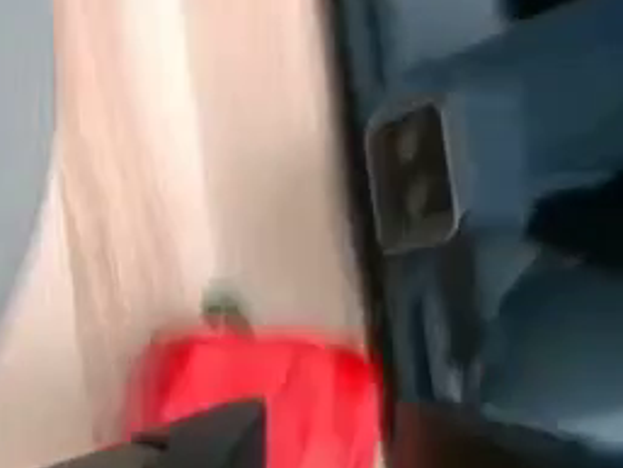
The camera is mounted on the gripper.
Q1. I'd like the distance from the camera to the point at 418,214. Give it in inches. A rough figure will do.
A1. 10 in

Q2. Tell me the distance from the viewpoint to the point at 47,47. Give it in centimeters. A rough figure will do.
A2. 25 cm

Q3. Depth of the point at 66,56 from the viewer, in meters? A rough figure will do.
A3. 0.25 m

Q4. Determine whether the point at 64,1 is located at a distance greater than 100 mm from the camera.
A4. yep

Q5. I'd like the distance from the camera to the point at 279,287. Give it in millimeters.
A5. 269 mm

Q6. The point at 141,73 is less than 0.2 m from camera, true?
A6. nope

